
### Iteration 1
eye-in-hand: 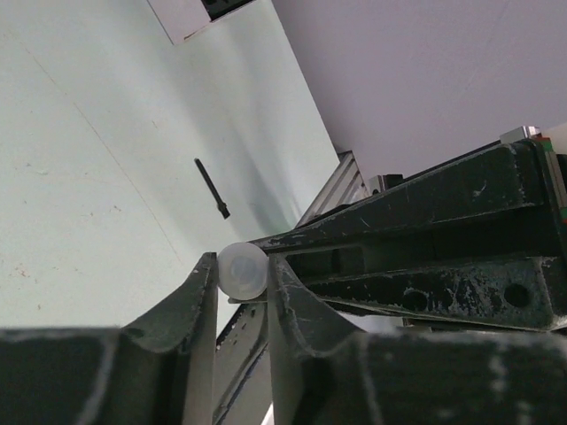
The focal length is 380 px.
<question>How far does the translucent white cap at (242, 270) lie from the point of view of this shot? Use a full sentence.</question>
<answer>The range from the camera to the translucent white cap at (242, 270) is 13.2 cm.</answer>
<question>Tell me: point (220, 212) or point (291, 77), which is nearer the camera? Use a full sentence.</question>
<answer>Comparing point (220, 212) and point (291, 77), the smaller distance from the camera belongs to point (220, 212).</answer>

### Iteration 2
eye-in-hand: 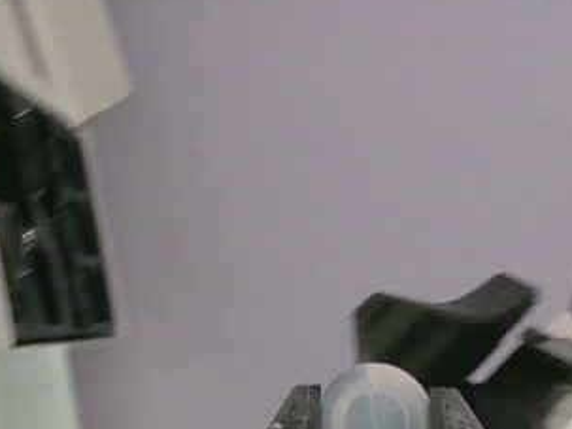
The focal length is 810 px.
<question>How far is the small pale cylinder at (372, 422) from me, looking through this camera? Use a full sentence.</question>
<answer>The small pale cylinder at (372, 422) has a depth from the camera of 13.3 cm.</answer>
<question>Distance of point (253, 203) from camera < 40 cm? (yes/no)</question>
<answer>no</answer>
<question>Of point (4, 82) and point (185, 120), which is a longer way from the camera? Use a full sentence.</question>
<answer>Given point (4, 82) and point (185, 120), the farther one from the lens is point (185, 120).</answer>

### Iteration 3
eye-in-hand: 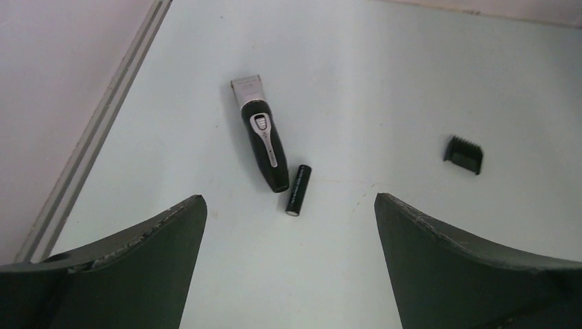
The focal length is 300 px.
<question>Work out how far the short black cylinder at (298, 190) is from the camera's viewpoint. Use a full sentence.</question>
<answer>The camera sees the short black cylinder at (298, 190) at a depth of 36.7 cm.</answer>

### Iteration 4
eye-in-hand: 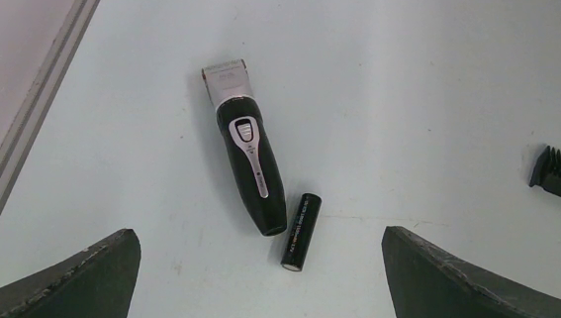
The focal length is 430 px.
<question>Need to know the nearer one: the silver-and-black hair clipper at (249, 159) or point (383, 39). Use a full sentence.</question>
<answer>Between the silver-and-black hair clipper at (249, 159) and point (383, 39), the one that comes first in depth is the silver-and-black hair clipper at (249, 159).</answer>
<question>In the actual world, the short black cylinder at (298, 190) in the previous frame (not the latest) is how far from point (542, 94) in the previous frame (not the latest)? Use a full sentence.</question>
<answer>Measured in 3D, the distance from the short black cylinder at (298, 190) in the previous frame (not the latest) to point (542, 94) in the previous frame (not the latest) is 45.2 cm.</answer>

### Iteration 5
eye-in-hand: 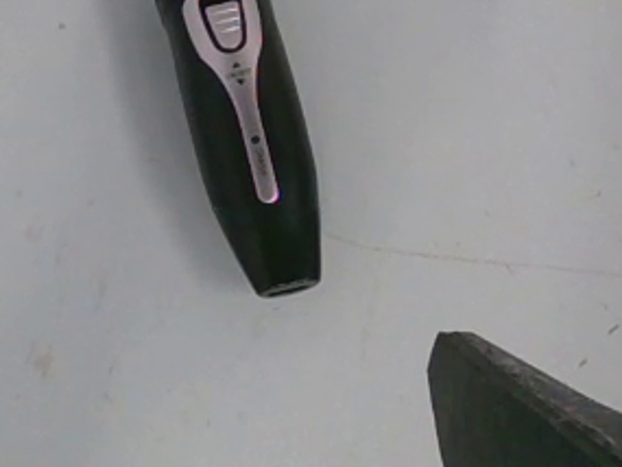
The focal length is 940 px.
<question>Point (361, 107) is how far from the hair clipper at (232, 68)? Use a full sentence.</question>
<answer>The actual distance between the hair clipper at (232, 68) and point (361, 107) is close to 6.0 cm.</answer>
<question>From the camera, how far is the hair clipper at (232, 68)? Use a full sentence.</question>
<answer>The image puts the hair clipper at (232, 68) at a depth of 30.4 cm.</answer>
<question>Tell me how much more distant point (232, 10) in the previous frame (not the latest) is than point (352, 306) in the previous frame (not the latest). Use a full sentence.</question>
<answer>Behind point (352, 306) in the previous frame (not the latest), at a greater camera distance, sits point (232, 10) in the previous frame (not the latest), by 16.3 cm.</answer>
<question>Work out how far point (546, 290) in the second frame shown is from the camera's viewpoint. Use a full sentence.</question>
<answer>In camera coordinates, point (546, 290) in the second frame shown has a depth of 83.2 cm.</answer>
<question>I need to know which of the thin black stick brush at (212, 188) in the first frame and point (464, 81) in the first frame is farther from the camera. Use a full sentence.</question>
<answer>Looking at the thin black stick brush at (212, 188) in the first frame and point (464, 81) in the first frame, the one further back is point (464, 81) in the first frame.</answer>
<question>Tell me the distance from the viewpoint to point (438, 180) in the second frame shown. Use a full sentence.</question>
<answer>The distance between the lens and point (438, 180) in the second frame shown is 86.6 cm.</answer>
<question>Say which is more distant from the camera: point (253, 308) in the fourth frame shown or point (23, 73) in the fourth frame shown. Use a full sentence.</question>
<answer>Of point (253, 308) in the fourth frame shown and point (23, 73) in the fourth frame shown, the one sitting further away is point (23, 73) in the fourth frame shown.</answer>
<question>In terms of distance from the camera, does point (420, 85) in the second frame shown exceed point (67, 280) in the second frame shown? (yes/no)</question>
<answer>yes</answer>
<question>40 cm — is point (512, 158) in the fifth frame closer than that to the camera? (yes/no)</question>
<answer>yes</answer>
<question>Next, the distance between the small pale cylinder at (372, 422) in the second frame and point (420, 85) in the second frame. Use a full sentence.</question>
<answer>From the small pale cylinder at (372, 422) in the second frame to point (420, 85) in the second frame it is 78.5 cm.</answer>
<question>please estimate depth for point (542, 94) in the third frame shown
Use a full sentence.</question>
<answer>Point (542, 94) in the third frame shown is at a depth of 48.7 cm.</answer>
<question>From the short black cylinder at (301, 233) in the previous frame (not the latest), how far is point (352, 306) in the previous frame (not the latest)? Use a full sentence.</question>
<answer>Point (352, 306) in the previous frame (not the latest) lies at a distance from the short black cylinder at (301, 233) in the previous frame (not the latest) of about 7.1 cm.</answer>
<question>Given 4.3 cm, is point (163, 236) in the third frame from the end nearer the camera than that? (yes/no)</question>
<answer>no</answer>
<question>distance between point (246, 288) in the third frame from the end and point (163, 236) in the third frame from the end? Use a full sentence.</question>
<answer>Between point (246, 288) in the third frame from the end and point (163, 236) in the third frame from the end, the distance is 25.3 cm.</answer>
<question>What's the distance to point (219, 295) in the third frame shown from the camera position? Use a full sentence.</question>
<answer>Seen from the camera, point (219, 295) in the third frame shown lies at a depth of 32.1 cm.</answer>
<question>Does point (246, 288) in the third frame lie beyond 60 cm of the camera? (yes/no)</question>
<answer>no</answer>
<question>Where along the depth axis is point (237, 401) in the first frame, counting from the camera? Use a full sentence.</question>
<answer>From the look of it, point (237, 401) in the first frame is 42.7 cm from the camera.</answer>
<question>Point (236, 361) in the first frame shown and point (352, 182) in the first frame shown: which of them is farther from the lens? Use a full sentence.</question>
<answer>From the camera's viewpoint, the farther of point (236, 361) in the first frame shown and point (352, 182) in the first frame shown is point (352, 182) in the first frame shown.</answer>
